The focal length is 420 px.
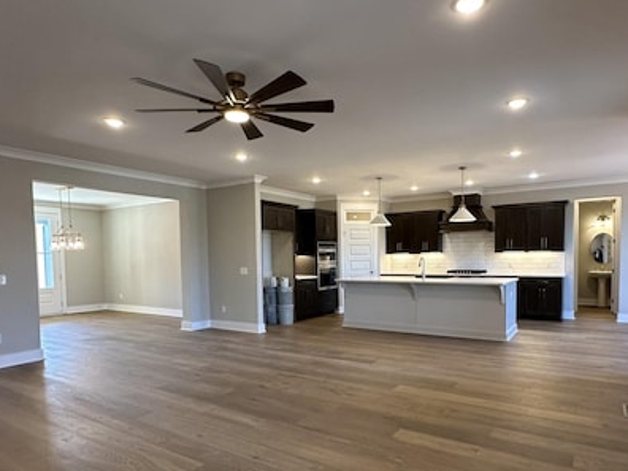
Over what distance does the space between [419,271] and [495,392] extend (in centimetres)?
607

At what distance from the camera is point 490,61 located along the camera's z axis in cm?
312

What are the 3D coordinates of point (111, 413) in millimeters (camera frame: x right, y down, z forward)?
(-1768, 1587, 3689)

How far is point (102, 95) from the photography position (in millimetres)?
3884

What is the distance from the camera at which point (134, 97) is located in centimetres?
389

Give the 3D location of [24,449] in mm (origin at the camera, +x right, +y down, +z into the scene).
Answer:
(-2077, 1564, 3039)

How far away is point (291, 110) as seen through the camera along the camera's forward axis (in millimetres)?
3195

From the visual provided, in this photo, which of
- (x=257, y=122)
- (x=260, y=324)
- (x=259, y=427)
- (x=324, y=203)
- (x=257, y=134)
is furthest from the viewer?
(x=324, y=203)

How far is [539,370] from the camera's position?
446 cm

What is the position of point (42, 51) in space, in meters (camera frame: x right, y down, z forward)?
(-1.81, -1.21, 3.12)

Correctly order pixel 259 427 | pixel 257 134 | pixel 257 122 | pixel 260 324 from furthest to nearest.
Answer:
pixel 260 324, pixel 257 122, pixel 257 134, pixel 259 427

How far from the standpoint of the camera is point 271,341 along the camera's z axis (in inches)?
262

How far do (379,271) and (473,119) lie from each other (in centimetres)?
608

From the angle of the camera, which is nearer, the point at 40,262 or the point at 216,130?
the point at 216,130

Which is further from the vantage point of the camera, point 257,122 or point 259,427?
point 257,122

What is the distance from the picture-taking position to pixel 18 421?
3.60 meters

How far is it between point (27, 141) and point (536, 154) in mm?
6596

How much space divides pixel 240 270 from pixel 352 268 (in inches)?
120

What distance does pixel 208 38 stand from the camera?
2910 mm

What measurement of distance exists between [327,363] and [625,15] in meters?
4.26

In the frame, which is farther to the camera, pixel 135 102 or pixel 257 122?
pixel 257 122

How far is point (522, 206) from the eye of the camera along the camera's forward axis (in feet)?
27.7

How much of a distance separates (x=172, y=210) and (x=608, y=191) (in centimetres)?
905
